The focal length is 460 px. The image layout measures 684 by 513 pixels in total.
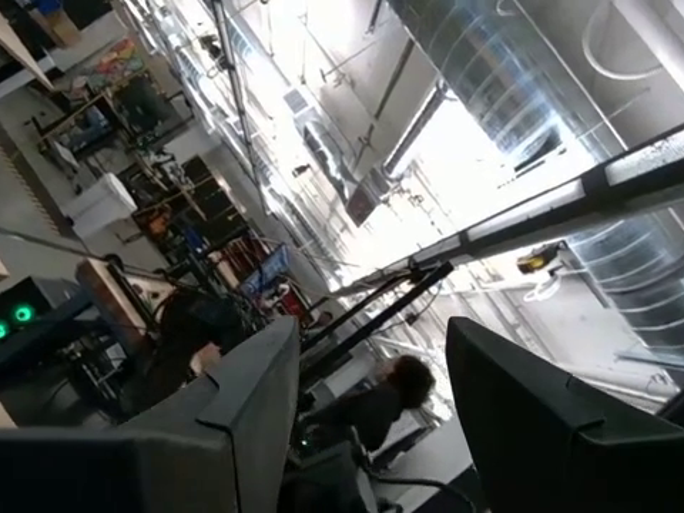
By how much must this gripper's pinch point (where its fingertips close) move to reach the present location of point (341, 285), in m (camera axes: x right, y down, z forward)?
(-0.021, 0.319, 5.228)

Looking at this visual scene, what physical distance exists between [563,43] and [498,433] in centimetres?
249.8

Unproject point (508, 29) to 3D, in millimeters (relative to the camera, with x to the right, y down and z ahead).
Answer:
(753, -1032, 2099)

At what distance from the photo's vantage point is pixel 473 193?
3.351 meters

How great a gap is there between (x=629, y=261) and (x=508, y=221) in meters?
0.621

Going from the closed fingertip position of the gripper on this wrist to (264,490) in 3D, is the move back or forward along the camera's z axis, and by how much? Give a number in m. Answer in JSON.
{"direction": "back", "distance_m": 0.034}

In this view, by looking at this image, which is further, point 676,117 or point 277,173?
point 277,173

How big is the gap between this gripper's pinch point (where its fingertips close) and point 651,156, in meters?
1.575

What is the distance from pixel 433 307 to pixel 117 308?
156.95 inches

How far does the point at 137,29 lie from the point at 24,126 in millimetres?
1652

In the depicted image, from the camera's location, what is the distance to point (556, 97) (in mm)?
2084

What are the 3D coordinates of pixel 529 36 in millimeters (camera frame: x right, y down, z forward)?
(855, -1006, 2111)

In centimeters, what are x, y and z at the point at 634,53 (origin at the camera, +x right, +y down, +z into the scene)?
(118.3, -82.1, 186.7)

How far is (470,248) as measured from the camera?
2663mm

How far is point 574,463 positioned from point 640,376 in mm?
3570

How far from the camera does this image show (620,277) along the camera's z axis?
2.298 meters

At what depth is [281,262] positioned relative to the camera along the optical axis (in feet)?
10.415

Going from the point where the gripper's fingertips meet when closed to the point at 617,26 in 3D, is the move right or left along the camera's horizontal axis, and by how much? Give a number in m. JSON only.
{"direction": "right", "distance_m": 1.109}

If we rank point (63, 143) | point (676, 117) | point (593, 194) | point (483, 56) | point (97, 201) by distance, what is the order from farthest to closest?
point (63, 143) → point (97, 201) → point (483, 56) → point (676, 117) → point (593, 194)

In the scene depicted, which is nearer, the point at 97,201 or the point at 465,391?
the point at 465,391

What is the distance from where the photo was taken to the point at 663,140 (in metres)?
1.339

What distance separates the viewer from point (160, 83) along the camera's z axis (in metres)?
5.294

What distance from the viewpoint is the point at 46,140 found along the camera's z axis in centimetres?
508.6

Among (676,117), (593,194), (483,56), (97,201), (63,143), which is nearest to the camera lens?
(593,194)

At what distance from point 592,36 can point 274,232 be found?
3940mm

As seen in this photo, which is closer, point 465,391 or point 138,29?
point 465,391

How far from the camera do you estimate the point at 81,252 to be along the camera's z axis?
411.2cm
